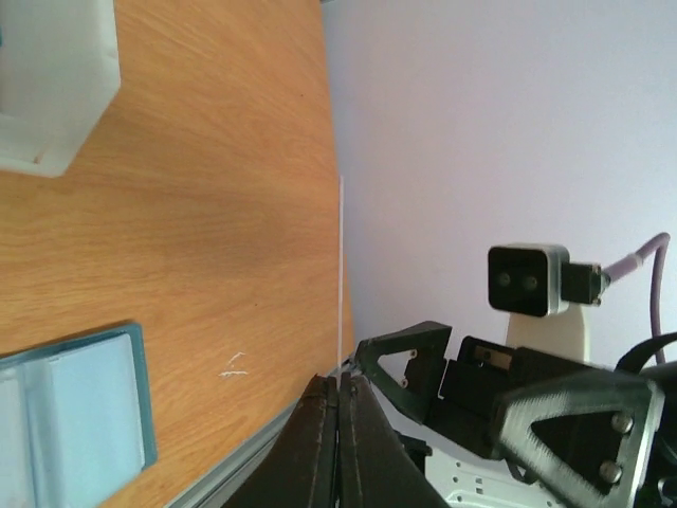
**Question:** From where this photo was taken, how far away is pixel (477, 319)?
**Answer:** 72.6 centimetres.

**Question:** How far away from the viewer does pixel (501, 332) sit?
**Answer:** 71.0 centimetres.

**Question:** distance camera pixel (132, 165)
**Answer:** 31.5 centimetres.

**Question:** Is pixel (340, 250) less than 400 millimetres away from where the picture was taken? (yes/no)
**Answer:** No.

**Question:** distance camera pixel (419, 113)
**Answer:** 75.2 centimetres.

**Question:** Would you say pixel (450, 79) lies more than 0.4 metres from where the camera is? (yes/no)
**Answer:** Yes.

